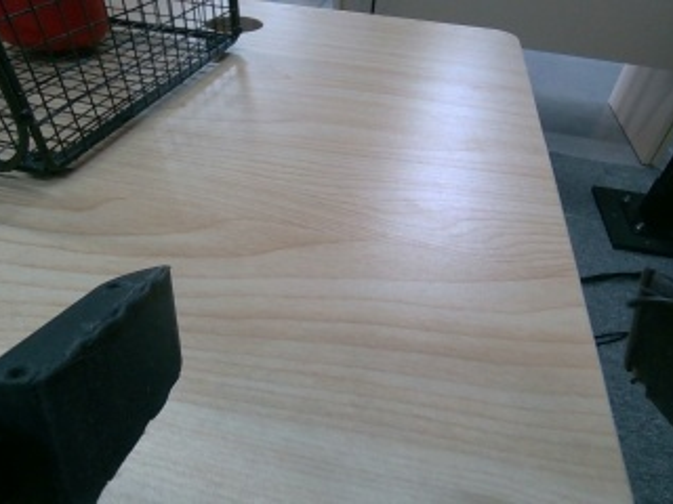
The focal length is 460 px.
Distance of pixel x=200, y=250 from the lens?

18.4 cm

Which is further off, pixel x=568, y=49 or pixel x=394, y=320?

pixel x=568, y=49

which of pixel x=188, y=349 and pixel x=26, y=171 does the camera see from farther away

pixel x=26, y=171

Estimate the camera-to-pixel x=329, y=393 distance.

13.8 cm

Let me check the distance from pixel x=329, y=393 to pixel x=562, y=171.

162.4 cm

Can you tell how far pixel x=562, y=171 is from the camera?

152.5 cm

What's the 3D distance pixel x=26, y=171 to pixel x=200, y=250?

9.9 cm

